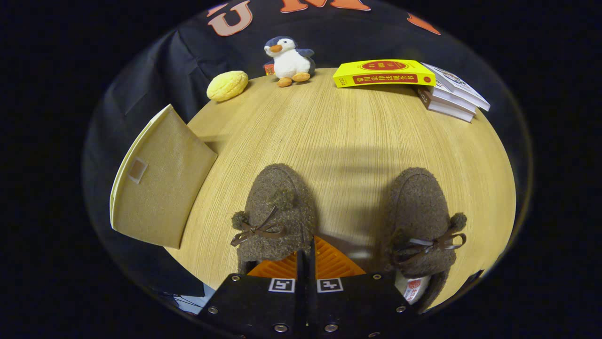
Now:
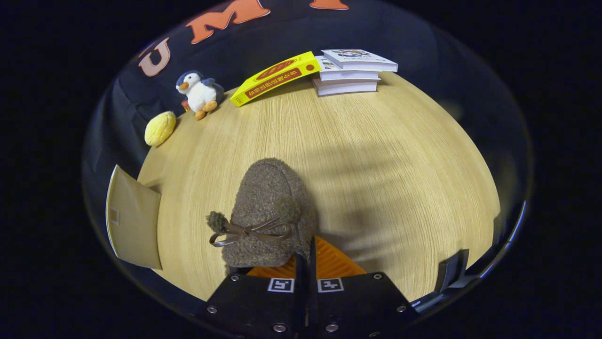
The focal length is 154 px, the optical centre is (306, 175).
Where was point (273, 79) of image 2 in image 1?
[389, 75]
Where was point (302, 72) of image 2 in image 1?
[418, 80]
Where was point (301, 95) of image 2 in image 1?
[410, 101]
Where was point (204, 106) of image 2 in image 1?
[294, 74]
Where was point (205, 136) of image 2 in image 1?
[296, 107]
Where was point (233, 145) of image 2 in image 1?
[343, 127]
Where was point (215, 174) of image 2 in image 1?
[316, 153]
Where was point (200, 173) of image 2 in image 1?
[289, 146]
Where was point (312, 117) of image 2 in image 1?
[428, 128]
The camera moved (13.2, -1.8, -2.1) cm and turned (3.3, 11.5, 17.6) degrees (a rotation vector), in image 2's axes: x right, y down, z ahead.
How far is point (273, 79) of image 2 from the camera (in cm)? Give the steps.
In image 1: (389, 75)
Lens distortion: too large to triangulate
Estimated depth ≈ 29.8 cm
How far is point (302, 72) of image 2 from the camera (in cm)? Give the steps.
In image 1: (418, 80)
Lens distortion: too large to triangulate
Estimated depth ≈ 28.1 cm
